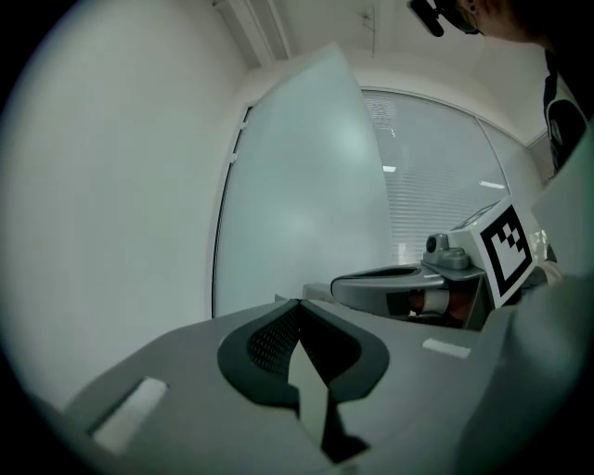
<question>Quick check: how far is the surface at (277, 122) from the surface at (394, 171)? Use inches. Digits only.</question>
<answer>32.0</answer>
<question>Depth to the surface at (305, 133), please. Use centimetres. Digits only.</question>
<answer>75.8</answer>
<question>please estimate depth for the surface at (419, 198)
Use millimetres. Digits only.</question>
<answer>555</answer>
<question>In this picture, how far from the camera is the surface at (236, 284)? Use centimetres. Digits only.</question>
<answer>70.2</answer>
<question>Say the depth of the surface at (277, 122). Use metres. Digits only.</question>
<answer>0.821</answer>
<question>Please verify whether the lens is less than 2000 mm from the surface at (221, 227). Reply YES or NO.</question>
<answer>YES</answer>
